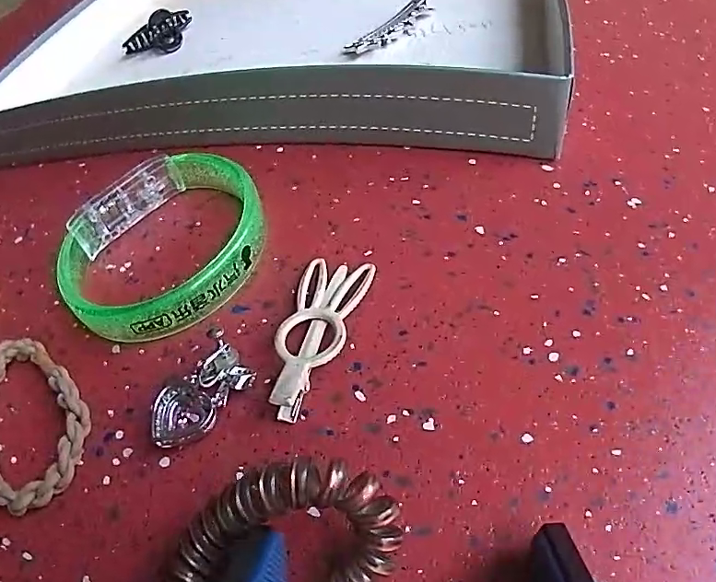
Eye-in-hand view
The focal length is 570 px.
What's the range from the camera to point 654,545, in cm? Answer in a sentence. The scene depth at point 654,545 is 11.1 cm.
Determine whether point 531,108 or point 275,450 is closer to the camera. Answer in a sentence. Between point 531,108 and point 275,450, the one closer to the camera is point 275,450.
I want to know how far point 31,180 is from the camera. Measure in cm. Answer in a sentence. The range from the camera to point 31,180 is 24.2 cm.
